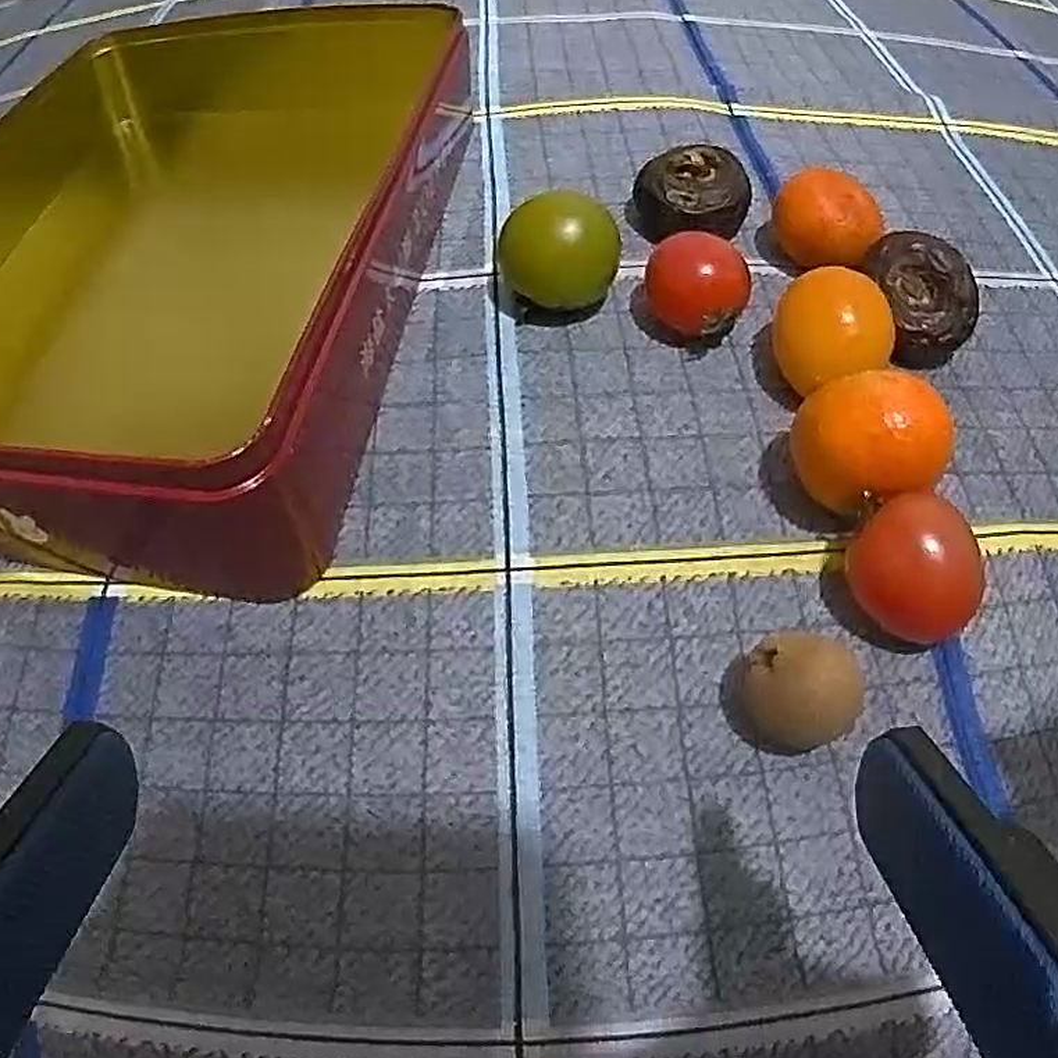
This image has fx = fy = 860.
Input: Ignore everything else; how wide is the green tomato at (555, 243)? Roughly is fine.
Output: About 3 centimetres.
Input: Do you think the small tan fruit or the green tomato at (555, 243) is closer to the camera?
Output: The small tan fruit.
